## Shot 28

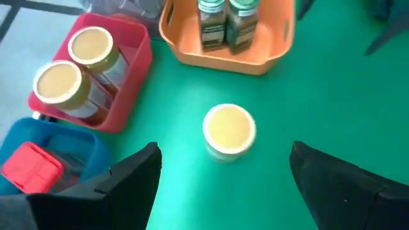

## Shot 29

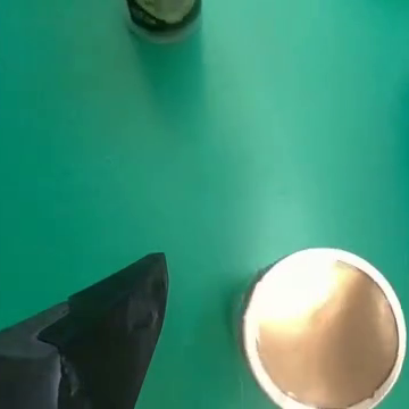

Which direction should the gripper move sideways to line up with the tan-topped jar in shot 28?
left
